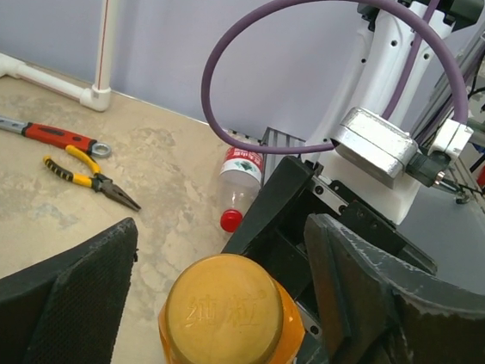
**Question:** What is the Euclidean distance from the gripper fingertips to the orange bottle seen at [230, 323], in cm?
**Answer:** 4.4

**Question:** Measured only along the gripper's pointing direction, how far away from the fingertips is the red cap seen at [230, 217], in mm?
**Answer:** 215

